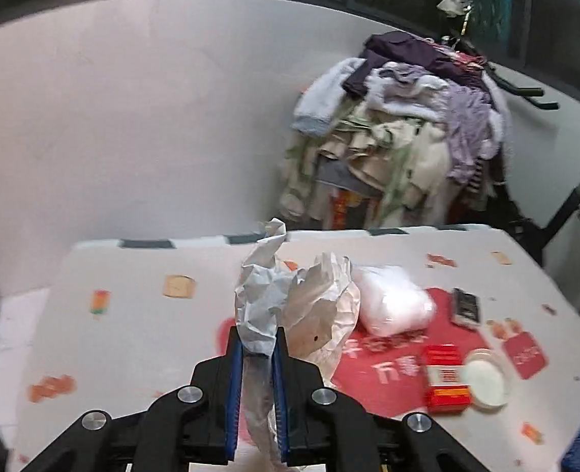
- Tell me the distance between the camera and the surface at (70, 395). In cm, please. Roughly is fine.
- Approx. 24 cm
- Let me know the depth of the surface at (408, 72). In cm, please. Roughly is fine.
- Approx. 80 cm
- Work out how far the surface at (89, 145) is from the camera's viewpoint. In cm, please. Roughly is fine.
- Approx. 81 cm
- At what distance from the camera does the surface at (24, 322) appear in cm? Roughly is fine.
- Approx. 80 cm
- Which is at less depth: the surface at (165, 192) or the surface at (380, 143)?
- The surface at (380, 143)
